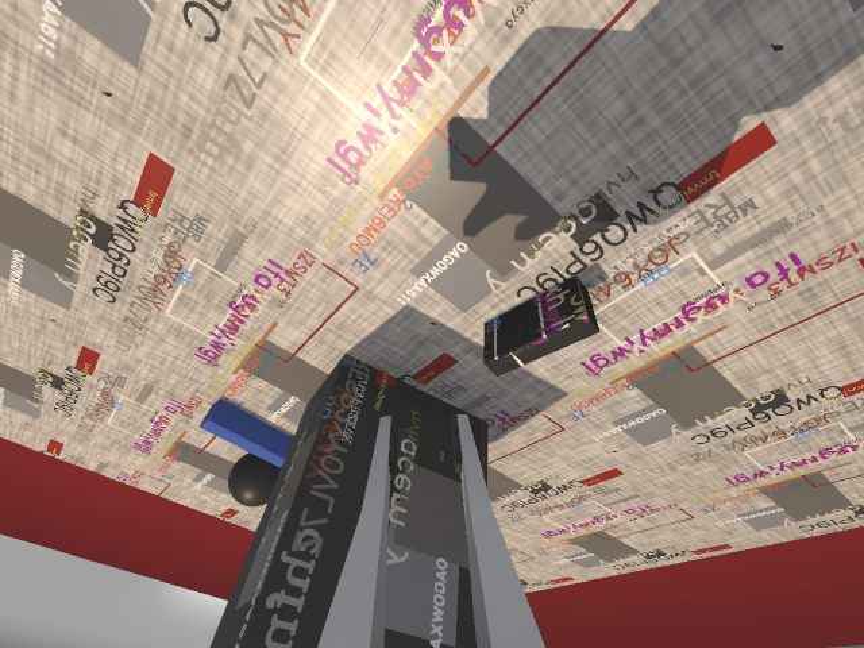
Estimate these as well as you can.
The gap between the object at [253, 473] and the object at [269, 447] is 0.6 centimetres.
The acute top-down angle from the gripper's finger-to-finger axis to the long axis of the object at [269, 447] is 46 degrees.
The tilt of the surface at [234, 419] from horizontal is 90 degrees.
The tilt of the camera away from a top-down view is 43 degrees.
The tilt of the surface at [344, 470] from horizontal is 90 degrees.
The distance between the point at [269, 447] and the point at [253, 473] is 2.7 centimetres.
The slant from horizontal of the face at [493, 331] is 90 degrees.
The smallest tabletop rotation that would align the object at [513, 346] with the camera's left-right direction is 40 degrees.
